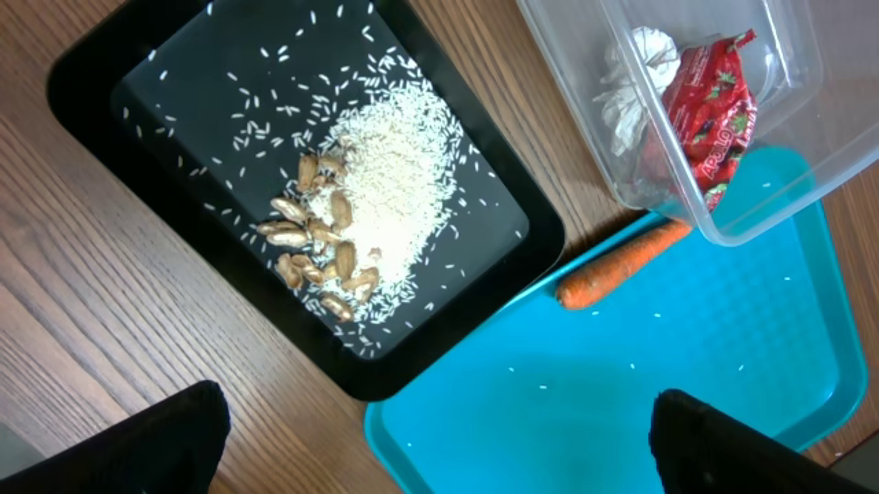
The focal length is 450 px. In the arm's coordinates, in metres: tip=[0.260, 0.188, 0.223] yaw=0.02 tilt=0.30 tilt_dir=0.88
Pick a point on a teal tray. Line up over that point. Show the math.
Teal tray: pixel (519, 419)
Going straight down, the gripper lands at: (375, 224)
Error right in the image ≈ 0.117 m
Error up in the image ≈ -0.171 m
Image right, in the arm's axes = (cos(yaw), sin(yaw)) = (cos(0.02), sin(0.02)) = (1.000, 0.020)
Image up, in the arm's axes = (-sin(yaw), cos(yaw)) = (-0.020, 1.000)
Move = error right · image right + error up · image up = 0.117 · (1.000, 0.020) + (-0.171) · (-0.020, 1.000) = (0.120, -0.169) m
New position = tip + move = (0.260, 0.188) + (0.120, -0.169) = (0.380, 0.019) m
Length of the move = √(0.120² + (-0.169)²) = 0.207 m
Lined up before moving (within 0.02 m)? 0.207 ≥ 0.02, so no
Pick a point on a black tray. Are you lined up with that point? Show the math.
Black tray: pixel (105, 77)
Going straight down, the gripper lands at: (375, 224)
Error right in the image ≈ -0.155 m
Error up in the image ≈ 0.089 m
Image right, in the arm's axes = (cos(yaw), sin(yaw)) = (cos(0.02), sin(0.02)) = (1.000, 0.020)
Image up, in the arm's axes = (-sin(yaw), cos(yaw)) = (-0.020, 1.000)
Move = error right · image right + error up · image up = -0.155 · (1.000, 0.020) + 0.089 · (-0.020, 1.000) = (-0.157, 0.086) m
New position = tip + move = (0.260, 0.188) + (-0.157, 0.086) = (0.103, 0.274) m
Length of the move = √((-0.157)² + 0.086²) = 0.179 m
Lined up (within 0.02 m)? 0.179 ≥ 0.02, so no
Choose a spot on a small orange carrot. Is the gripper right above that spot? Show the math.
Small orange carrot: pixel (587, 286)
Going straight down, the gripper lands at: (375, 224)
Error right in the image ≈ 0.151 m
Error up in the image ≈ -0.047 m
Image right, in the arm's axes = (cos(yaw), sin(yaw)) = (cos(0.02), sin(0.02)) = (1.000, 0.020)
Image up, in the arm's axes = (-sin(yaw), cos(yaw)) = (-0.020, 1.000)
Move = error right · image right + error up · image up = 0.151 · (1.000, 0.020) + (-0.047) · (-0.020, 1.000) = (0.152, -0.044) m
New position = tip + move = (0.260, 0.188) + (0.152, -0.044) = (0.412, 0.144) m
Length of the move = √(0.152² + (-0.044)²) = 0.158 m
Lined up (within 0.02 m)? 0.158 ≥ 0.02, so no
